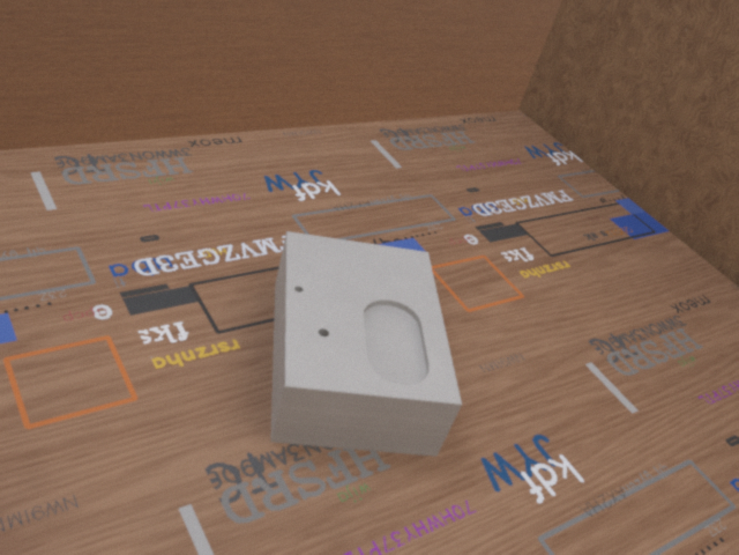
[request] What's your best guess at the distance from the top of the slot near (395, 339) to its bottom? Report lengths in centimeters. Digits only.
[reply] 0.6
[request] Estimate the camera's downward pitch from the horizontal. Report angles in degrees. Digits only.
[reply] 38
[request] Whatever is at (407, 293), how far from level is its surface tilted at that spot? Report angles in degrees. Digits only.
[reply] 0
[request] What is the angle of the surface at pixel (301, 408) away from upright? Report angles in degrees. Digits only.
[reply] 0
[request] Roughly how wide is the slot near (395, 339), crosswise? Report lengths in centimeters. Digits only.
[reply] 4.6
